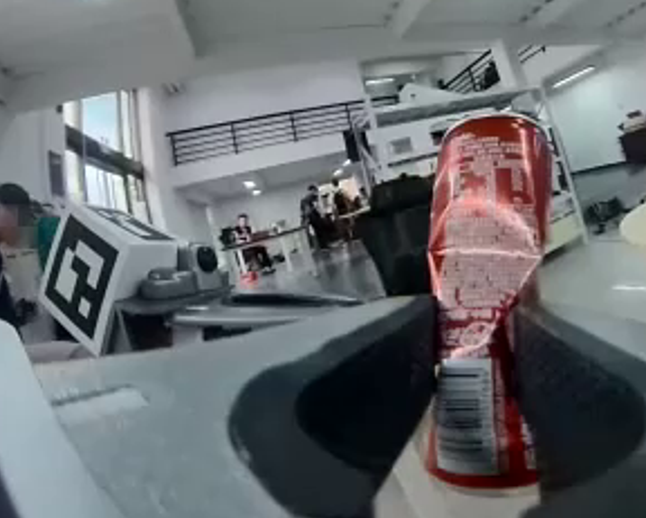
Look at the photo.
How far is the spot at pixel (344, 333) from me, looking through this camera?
0.09 metres

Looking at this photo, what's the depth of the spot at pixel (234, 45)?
2.72 metres

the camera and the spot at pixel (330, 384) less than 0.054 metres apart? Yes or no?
no

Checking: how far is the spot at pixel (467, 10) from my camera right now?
2.52 metres

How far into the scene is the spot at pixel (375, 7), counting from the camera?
2.42 metres

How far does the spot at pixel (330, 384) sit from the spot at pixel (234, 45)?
3.29 metres

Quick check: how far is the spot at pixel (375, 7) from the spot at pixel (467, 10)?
1.03 metres

